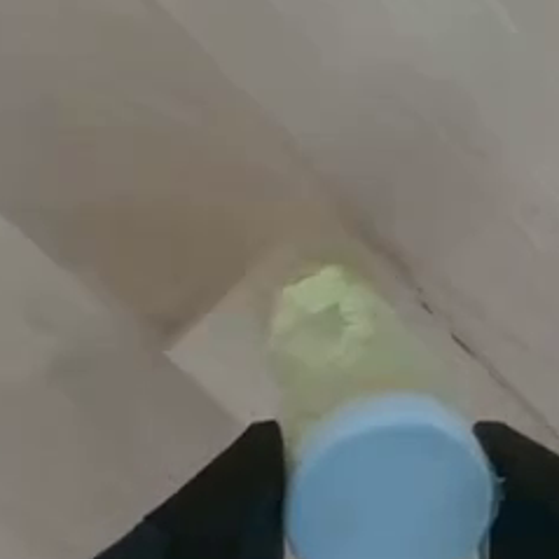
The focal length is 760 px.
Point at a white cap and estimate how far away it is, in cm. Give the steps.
Position in the image: (391, 506)
Edges: (288, 494), (494, 494)
Apparent span = 494 - 288 = 206 px
Physical span ≈ 2.4 cm
Depth = focal length · physical span / apparent span = 760 · 2.4 / 206 = 8.9 cm
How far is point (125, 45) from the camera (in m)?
0.132
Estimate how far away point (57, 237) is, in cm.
14.3
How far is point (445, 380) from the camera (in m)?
0.163
